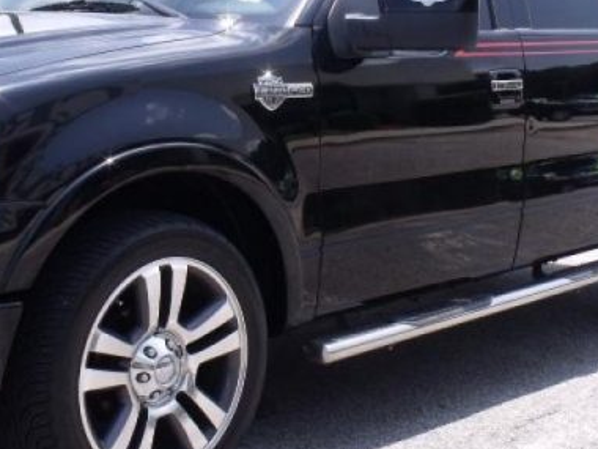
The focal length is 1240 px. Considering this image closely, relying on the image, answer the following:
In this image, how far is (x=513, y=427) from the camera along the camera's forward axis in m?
4.53

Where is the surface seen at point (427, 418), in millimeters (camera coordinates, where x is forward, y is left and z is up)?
(4579, -462, -701)

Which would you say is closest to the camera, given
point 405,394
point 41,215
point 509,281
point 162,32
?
point 41,215

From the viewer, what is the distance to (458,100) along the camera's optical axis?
442 centimetres

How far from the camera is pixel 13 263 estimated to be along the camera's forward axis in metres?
3.05

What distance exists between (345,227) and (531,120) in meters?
1.14

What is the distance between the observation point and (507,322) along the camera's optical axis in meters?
6.25

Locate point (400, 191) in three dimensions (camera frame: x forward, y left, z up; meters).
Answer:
(4.20, -0.34, 0.11)

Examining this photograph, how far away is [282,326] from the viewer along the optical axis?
3980 millimetres

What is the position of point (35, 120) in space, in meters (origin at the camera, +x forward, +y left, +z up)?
(3.12, 0.67, 0.27)

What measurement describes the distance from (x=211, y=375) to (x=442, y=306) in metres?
1.14

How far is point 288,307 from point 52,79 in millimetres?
1126

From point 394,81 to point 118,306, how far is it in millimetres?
1302

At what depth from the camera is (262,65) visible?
12.2 ft

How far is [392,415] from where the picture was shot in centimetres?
460

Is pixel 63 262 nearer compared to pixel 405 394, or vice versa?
pixel 63 262

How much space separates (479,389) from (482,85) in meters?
1.24

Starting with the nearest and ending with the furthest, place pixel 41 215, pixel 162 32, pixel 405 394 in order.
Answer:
pixel 41 215 → pixel 162 32 → pixel 405 394

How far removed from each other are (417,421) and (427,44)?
4.65 feet

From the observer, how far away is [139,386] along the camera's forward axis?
11.2ft

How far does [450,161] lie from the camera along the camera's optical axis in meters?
4.40

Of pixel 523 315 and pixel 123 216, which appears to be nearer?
pixel 123 216

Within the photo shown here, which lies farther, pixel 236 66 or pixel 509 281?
pixel 509 281
